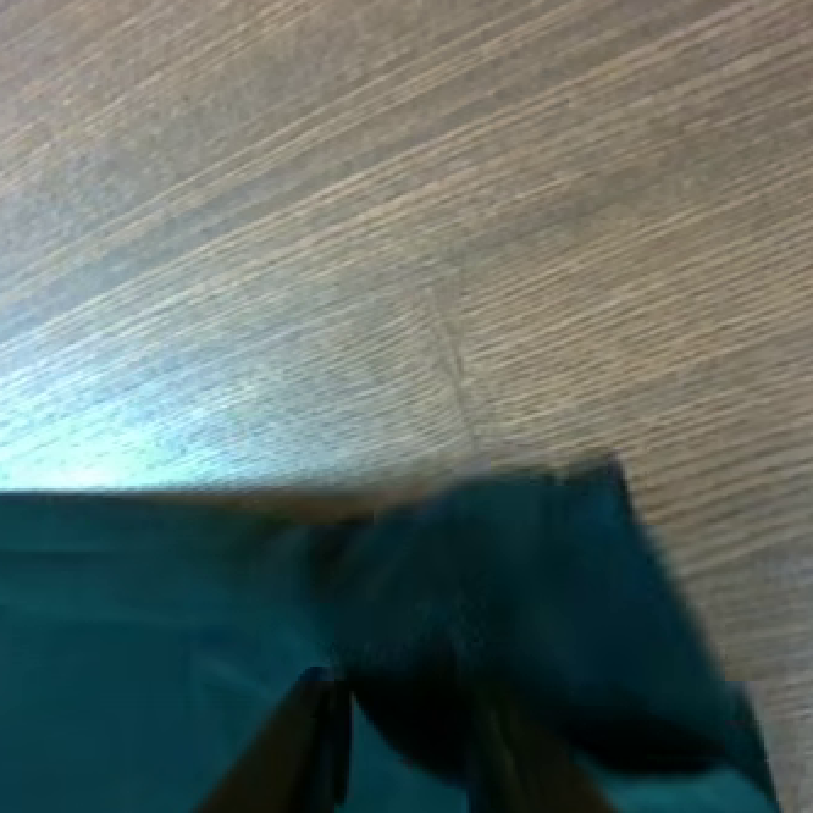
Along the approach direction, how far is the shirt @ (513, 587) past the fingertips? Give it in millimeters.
108 mm.

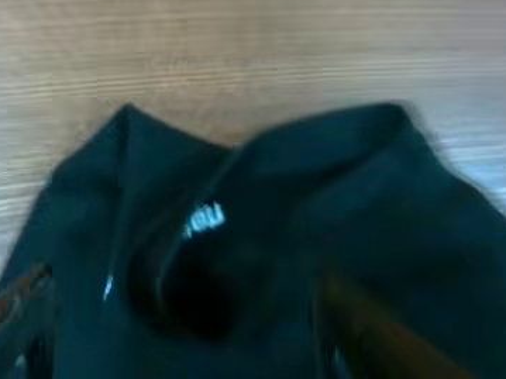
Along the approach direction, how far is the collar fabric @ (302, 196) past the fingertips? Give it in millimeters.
78 mm.

